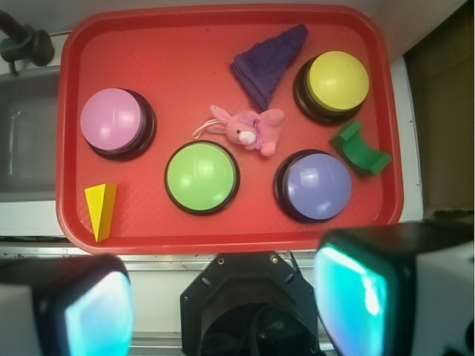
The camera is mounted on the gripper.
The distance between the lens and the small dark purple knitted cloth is 29.1 cm.
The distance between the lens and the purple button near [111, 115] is 27.7 cm.
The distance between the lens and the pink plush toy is 27.8 cm.
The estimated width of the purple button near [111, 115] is 7.4 cm.
